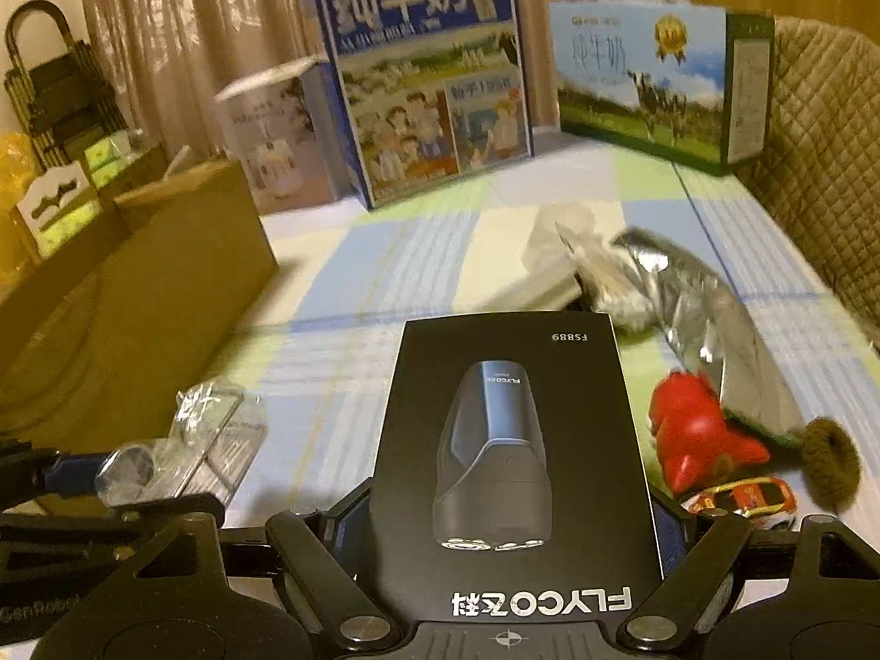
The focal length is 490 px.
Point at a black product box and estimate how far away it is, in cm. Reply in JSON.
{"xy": [510, 501], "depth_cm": 11.3}
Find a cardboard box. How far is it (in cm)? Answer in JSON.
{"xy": [670, 80], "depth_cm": 46.8}
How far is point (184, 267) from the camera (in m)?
0.323
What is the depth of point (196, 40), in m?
1.158
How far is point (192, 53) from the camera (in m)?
1.189
